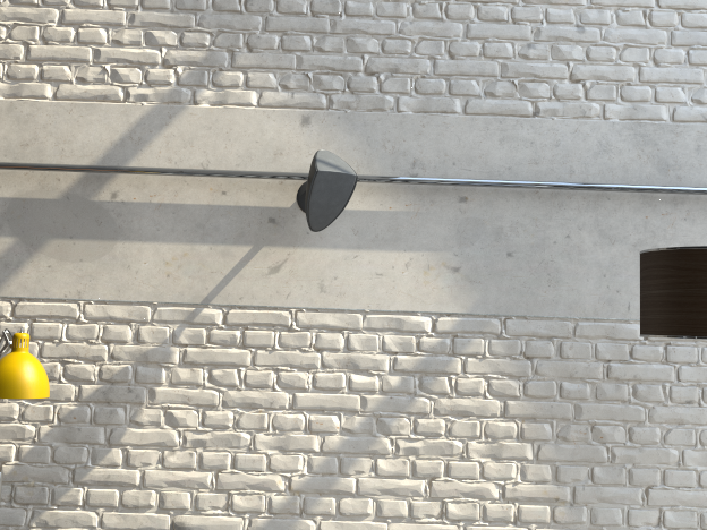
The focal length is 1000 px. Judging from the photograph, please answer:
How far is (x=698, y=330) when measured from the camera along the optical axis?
296 centimetres

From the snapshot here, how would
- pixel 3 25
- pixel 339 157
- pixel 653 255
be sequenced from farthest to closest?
1. pixel 3 25
2. pixel 339 157
3. pixel 653 255

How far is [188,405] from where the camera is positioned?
386 cm

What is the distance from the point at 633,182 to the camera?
155 inches

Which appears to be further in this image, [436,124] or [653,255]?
[436,124]

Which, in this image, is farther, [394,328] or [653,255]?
[394,328]

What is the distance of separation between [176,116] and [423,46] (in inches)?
40.1

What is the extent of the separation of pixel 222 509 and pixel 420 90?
1783 millimetres

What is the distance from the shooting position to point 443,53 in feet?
13.0

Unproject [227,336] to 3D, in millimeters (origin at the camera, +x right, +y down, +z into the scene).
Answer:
(-485, 274, 3870)

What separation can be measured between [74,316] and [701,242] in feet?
8.02

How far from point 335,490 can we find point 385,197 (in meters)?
1.13

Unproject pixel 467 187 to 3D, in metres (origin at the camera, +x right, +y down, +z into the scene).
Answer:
(0.45, -0.30, 3.92)

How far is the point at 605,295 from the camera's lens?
390 cm

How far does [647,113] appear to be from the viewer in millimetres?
3941

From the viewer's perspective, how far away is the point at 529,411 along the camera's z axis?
3.87 m

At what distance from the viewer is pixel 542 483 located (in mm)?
3858

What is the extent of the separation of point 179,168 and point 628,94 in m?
1.80

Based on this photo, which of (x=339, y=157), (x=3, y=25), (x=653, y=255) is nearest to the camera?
(x=653, y=255)

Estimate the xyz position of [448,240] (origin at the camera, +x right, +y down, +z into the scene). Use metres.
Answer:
(0.37, -0.10, 3.90)

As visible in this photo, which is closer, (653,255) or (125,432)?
(653,255)

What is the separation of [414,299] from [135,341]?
1.08 metres

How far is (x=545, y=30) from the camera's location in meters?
3.96
